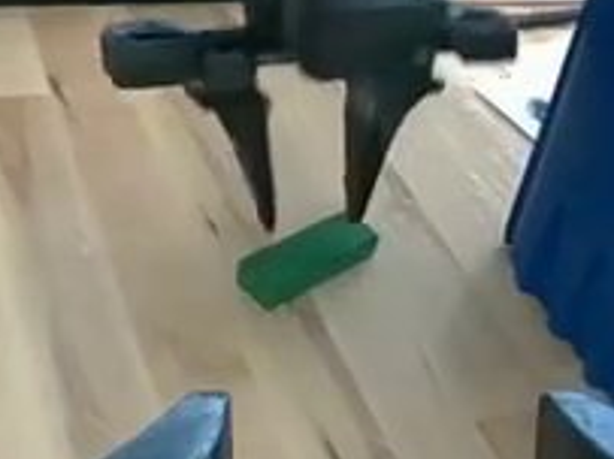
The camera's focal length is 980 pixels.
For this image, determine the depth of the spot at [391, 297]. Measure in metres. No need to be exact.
0.47

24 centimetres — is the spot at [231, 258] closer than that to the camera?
no

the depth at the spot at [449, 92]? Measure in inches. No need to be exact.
25

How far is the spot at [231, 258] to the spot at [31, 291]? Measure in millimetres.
96

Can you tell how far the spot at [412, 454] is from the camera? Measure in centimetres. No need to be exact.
40

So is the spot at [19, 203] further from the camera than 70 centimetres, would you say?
no

